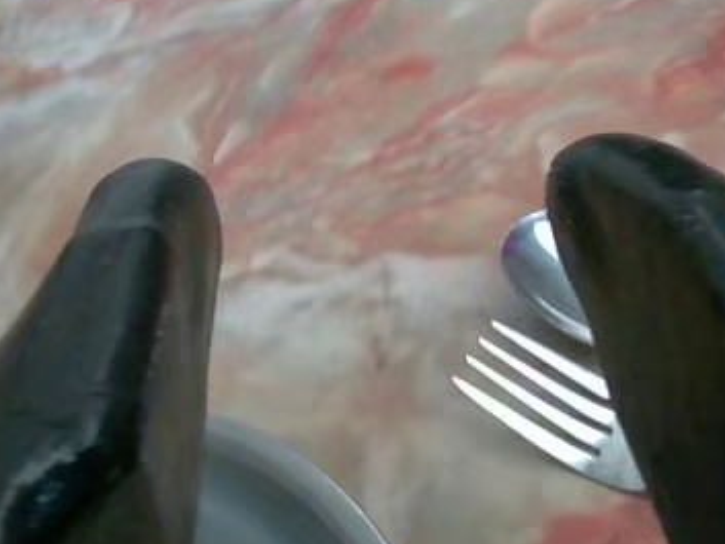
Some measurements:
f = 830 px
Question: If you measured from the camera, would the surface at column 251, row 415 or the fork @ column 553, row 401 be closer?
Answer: The fork @ column 553, row 401.

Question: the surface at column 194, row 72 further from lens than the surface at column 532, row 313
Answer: Yes.

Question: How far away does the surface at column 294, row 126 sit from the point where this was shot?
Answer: 0.339 meters.

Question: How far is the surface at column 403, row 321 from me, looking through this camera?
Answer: 0.234 meters.

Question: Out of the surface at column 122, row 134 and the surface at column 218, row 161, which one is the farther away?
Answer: The surface at column 122, row 134.

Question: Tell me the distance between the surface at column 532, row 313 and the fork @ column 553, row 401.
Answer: 0.030 meters.

